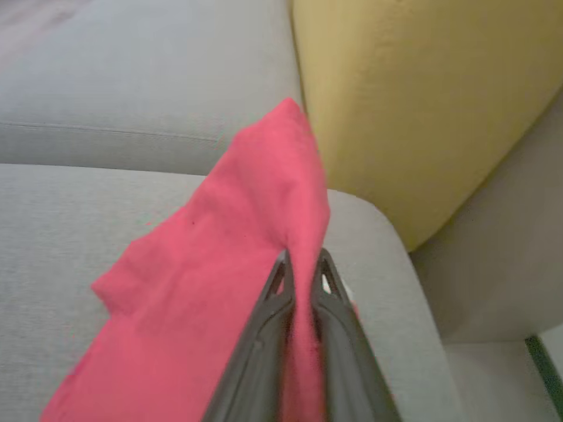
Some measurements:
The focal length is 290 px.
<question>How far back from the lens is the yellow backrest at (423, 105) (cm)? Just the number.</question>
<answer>39.7</answer>
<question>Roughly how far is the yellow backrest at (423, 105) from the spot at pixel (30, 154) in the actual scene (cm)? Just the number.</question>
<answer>57.9</answer>
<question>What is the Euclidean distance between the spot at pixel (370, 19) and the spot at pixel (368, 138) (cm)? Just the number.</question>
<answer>15.2</answer>
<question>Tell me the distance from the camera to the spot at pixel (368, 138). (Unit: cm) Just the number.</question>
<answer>44.6</answer>
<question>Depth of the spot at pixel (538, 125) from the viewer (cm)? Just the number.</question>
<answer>43.1</answer>
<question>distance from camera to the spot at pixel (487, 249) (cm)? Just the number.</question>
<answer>51.3</answer>
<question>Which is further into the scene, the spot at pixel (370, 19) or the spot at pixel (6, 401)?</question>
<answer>spot at pixel (370, 19)</answer>
